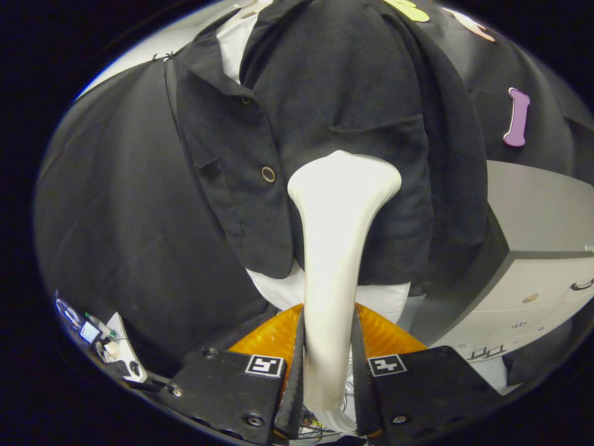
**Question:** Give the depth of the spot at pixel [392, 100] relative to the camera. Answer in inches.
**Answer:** About 5.4 in

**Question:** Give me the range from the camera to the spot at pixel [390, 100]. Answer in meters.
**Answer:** About 0.138 m

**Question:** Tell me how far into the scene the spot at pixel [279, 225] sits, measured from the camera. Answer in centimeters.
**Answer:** About 26.8 cm

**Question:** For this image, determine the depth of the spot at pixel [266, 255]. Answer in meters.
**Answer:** About 0.308 m

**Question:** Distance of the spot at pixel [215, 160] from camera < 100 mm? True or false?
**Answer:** False

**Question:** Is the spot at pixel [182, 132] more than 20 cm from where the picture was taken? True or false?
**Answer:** True

